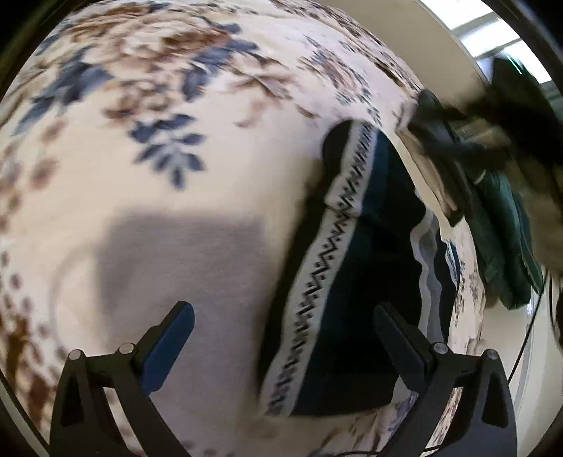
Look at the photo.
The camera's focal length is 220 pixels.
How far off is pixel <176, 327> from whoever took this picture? 3.2 inches
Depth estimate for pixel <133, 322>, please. 3.6 inches
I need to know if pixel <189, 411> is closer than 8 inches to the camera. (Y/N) Y
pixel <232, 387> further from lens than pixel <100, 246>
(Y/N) Y
